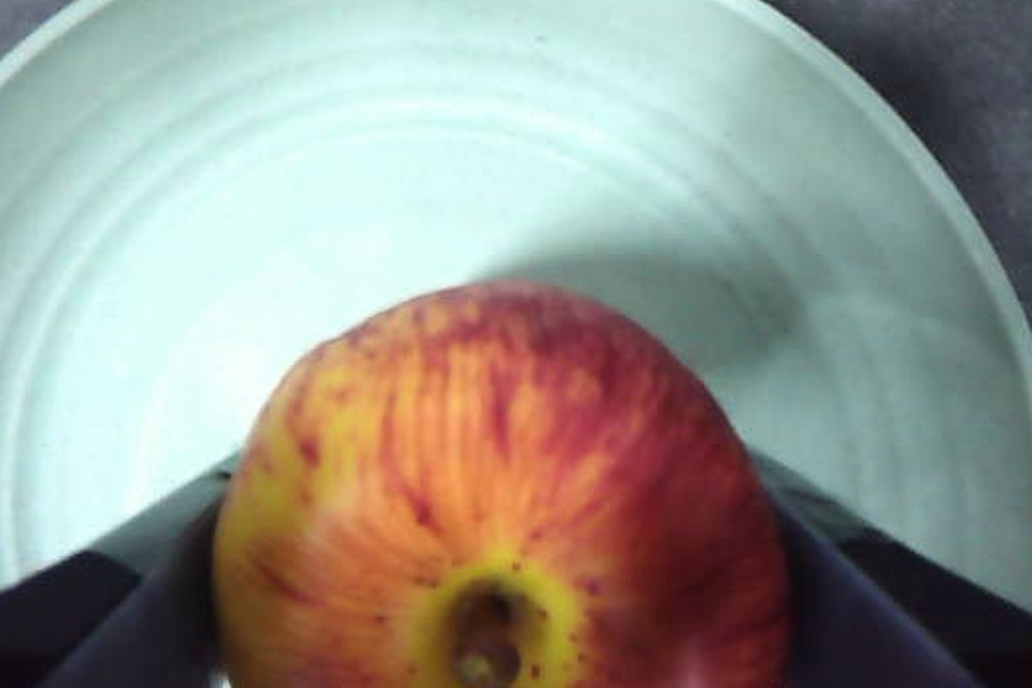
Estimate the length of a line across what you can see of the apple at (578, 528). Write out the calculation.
Physical size ≈ 6.1 cm
Opposite edges: (218, 528), (776, 528)
Size in pixels = 776 - 218 = 558 px
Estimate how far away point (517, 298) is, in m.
0.097
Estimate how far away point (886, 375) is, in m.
0.140
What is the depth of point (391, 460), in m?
0.085
